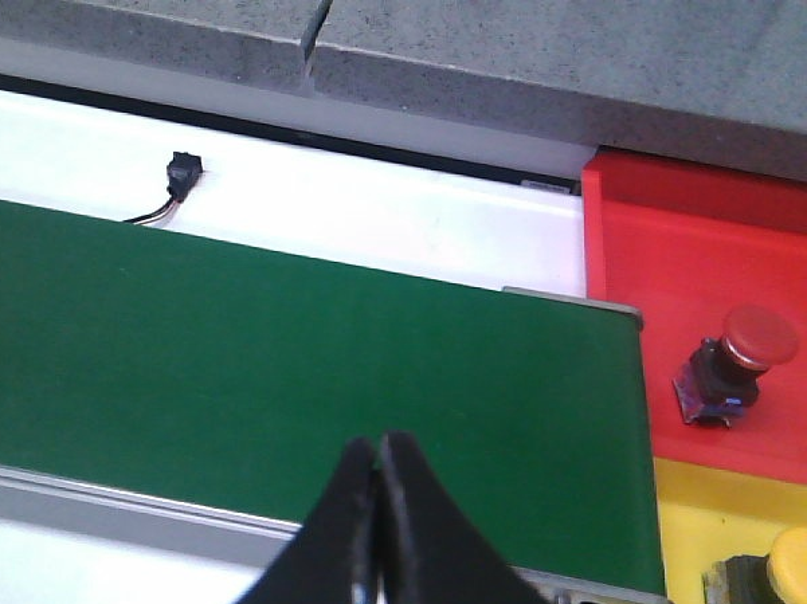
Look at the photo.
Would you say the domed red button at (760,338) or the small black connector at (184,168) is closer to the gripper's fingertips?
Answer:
The domed red button
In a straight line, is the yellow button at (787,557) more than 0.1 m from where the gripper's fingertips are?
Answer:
Yes
